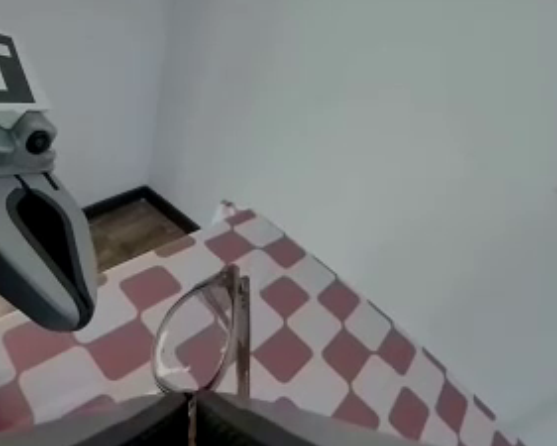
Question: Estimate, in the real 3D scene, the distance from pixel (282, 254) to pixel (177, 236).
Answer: Roughly 1127 millimetres in a straight line.

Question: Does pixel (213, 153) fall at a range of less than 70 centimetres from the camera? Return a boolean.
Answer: False

